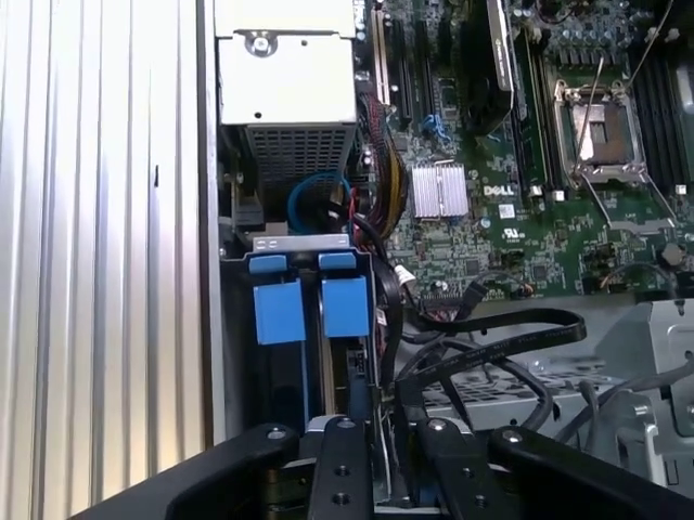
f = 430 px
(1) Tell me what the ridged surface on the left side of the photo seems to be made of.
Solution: It seems to be made of shiny, silvery metal.
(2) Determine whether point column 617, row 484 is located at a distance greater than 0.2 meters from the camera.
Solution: No.
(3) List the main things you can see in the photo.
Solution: In view are a green circuit board, a silver metal box, two blue tabs, black cables, coloured wires, a finned heatsink, a ridged metal surface and a black gripper.
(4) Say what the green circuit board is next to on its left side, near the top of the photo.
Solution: The green circuit board is next to a silver metal box with a perforated grille, with a bundle of wires between them.
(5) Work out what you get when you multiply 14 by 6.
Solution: Multiplying 14 by 6 gives 84.
